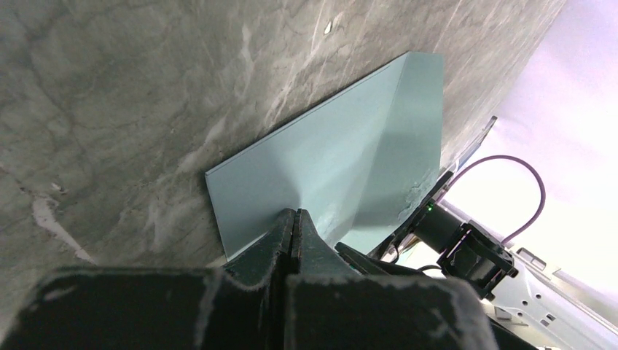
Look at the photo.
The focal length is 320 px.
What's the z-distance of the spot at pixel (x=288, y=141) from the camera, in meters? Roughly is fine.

0.11

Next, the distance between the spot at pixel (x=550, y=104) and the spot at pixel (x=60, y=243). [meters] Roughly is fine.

0.71

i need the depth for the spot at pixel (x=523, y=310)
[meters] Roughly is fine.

0.42

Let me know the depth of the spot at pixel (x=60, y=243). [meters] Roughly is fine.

0.07

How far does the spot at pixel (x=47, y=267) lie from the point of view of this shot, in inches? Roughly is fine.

3

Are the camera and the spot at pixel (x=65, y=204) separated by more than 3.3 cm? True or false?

True

